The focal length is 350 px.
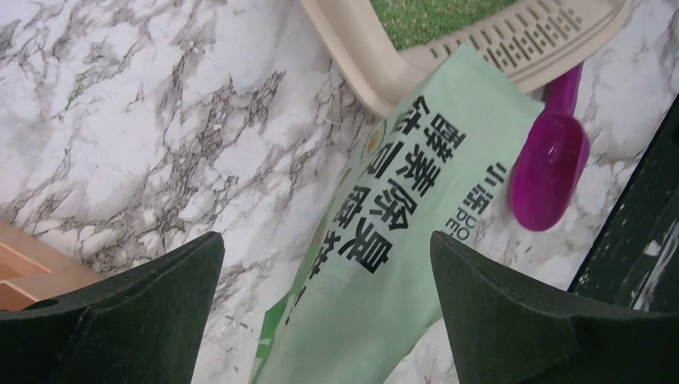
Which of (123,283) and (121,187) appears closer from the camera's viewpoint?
(123,283)

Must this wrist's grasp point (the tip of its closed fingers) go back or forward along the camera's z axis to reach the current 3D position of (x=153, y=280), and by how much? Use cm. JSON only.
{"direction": "back", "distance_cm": 5.7}

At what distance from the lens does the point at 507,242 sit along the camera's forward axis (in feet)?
1.19

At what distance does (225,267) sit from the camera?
13.51 inches

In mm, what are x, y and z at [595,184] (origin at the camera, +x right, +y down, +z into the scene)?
(276, -13, 376)

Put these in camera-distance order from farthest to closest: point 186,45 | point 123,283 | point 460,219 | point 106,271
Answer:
point 186,45 → point 106,271 → point 460,219 → point 123,283

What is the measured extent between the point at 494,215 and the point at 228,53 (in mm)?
330

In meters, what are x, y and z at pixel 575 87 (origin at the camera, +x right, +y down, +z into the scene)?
(0.235, -0.110, 0.348)

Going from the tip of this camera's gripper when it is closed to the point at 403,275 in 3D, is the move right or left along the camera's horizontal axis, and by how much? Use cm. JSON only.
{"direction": "right", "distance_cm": 3.9}

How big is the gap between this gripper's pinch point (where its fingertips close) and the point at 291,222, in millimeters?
208

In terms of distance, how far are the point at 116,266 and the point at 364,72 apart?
299 millimetres

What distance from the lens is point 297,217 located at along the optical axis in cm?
35.3

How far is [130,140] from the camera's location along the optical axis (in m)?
0.35

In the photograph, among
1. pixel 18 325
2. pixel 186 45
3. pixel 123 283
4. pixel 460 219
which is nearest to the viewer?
pixel 18 325

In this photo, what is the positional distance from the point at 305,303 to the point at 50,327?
120 mm

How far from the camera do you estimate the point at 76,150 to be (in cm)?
34.6

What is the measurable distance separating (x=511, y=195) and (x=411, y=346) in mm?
228

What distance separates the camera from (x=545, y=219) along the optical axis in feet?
1.05

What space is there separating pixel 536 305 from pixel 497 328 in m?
0.02

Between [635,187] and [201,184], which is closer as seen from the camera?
[201,184]

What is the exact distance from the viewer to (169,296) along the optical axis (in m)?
0.10

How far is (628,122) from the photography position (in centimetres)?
38.5

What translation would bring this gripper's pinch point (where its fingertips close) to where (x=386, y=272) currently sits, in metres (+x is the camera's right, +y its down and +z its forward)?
(0.030, 0.020, 0.029)

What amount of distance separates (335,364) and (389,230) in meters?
0.07

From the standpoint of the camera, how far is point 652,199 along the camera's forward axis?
0.38 meters

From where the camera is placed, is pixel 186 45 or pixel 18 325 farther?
pixel 186 45

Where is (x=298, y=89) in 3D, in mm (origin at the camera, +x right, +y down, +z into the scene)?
(-47, -113, 366)
